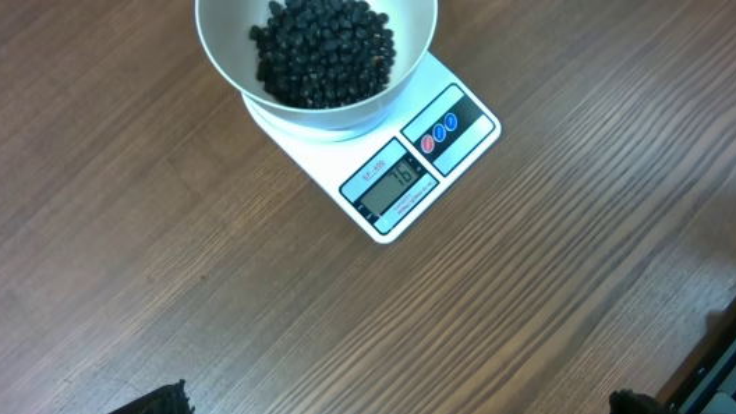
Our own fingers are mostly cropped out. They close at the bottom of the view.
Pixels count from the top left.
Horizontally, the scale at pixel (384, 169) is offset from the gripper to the left.
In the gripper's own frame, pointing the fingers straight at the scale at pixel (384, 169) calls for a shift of 0.023 meters left and 0.032 meters down.
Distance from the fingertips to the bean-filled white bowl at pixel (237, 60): 0.326 meters.
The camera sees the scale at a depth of 0.376 meters.
